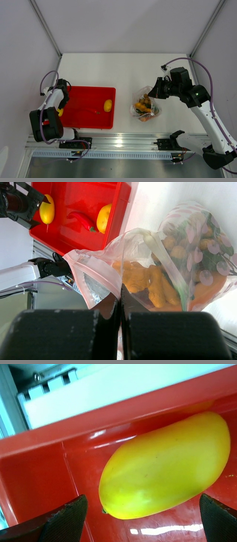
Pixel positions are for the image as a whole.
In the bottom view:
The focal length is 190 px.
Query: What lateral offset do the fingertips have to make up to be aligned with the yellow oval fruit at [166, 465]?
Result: right: 0.018 meters
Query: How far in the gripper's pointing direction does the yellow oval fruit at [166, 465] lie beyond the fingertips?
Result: 0.005 meters
